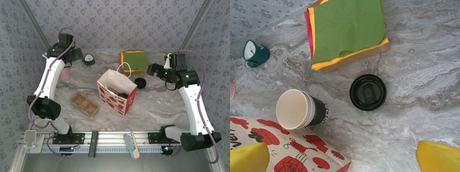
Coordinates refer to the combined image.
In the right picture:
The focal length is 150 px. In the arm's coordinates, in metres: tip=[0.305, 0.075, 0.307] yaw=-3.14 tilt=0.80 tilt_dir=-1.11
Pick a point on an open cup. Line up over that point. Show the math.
Open cup: at (300, 109)
Going straight down, the gripper lands at: (395, 135)
Offset right in the picture: about -0.176 m
Offset up in the picture: about 0.059 m
Picture right, in the arm's axes = (cos(yaw), sin(yaw)) = (cos(-3.14), sin(-3.14)) = (-1.000, -0.002)
Picture up, in the arm's axes = (-sin(yaw), cos(yaw)) = (0.002, -1.000)
Move = offset right * picture right + offset up * picture up = -0.176 * (-1.000, -0.002) + 0.059 * (0.002, -1.000) = (0.176, -0.059) m
Target = tip + move = (0.305, 0.075) + (0.176, -0.059) = (0.481, 0.016) m
Length of the move = sqrt(0.176^2 + (-0.059)^2) = 0.186 m
Lined up before the move (within 0.02 m)? 0.186 >= 0.02, so no
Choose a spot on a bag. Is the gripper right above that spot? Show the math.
Bag: at (308, 161)
Going straight down, the gripper lands at: (395, 135)
Offset right in the picture: about -0.137 m
Offset up in the picture: about -0.041 m
Picture right, in the arm's axes = (cos(yaw), sin(yaw)) = (cos(-3.14), sin(-3.14)) = (-1.000, -0.002)
Picture up, in the arm's axes = (-sin(yaw), cos(yaw)) = (0.002, -1.000)
Move = offset right * picture right + offset up * picture up = -0.137 * (-1.000, -0.002) + (-0.041) * (0.002, -1.000) = (0.137, 0.041) m
Target = tip + move = (0.305, 0.075) + (0.137, 0.041) = (0.442, 0.116) m
Length of the move = sqrt(0.137^2 + 0.041^2) = 0.143 m
Lined up (within 0.02 m)? 0.143 >= 0.02, so no
